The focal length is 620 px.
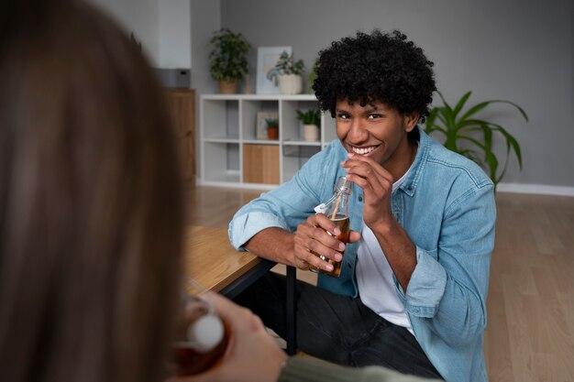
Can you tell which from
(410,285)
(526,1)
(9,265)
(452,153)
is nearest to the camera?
(9,265)

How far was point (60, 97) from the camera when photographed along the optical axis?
331 millimetres

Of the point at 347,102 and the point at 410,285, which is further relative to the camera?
the point at 347,102

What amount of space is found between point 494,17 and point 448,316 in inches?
191

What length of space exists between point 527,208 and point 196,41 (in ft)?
10.9

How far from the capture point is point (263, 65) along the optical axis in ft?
20.2

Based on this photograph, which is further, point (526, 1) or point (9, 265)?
point (526, 1)

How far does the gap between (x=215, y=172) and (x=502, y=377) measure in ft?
14.8

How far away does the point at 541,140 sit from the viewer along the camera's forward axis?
18.2 ft

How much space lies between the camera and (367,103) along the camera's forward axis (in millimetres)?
1549

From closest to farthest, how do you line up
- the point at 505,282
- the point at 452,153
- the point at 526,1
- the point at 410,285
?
the point at 410,285
the point at 452,153
the point at 505,282
the point at 526,1

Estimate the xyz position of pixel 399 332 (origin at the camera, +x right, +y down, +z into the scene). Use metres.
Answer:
(0.27, 0.35, 1.51)

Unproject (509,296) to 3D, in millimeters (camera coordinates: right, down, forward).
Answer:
(1052, 499, 2932)

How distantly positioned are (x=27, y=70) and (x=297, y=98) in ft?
17.6

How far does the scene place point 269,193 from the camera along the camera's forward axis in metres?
1.65

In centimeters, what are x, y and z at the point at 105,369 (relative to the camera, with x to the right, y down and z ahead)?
(-10, 10, 34)

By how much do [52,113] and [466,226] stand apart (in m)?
1.15

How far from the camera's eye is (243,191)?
5.81 metres

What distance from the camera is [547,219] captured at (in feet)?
15.0

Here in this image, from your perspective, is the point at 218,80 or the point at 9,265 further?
the point at 218,80

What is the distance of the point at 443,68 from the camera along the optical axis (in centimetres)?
570

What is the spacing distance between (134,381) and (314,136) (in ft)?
17.5

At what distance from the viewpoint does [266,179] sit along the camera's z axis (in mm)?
5918
